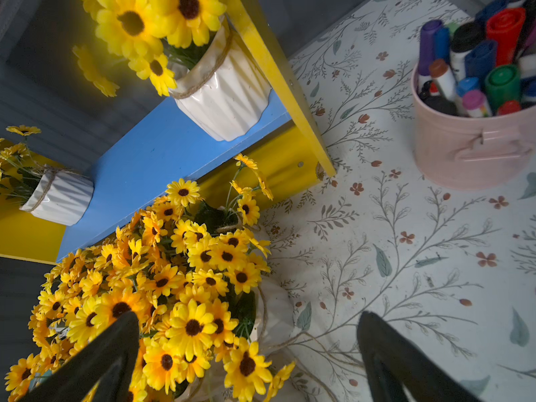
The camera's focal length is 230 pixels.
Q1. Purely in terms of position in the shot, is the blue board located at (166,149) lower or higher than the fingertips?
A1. higher

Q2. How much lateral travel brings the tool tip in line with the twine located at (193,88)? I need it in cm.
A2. left 5.5 cm

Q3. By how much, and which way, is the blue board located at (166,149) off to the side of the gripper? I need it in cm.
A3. left 13.1 cm

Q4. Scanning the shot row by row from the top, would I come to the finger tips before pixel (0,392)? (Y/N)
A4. Y

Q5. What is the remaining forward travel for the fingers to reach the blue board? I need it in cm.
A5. 26.9 cm

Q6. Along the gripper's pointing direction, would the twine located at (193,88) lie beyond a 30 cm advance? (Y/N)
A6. N

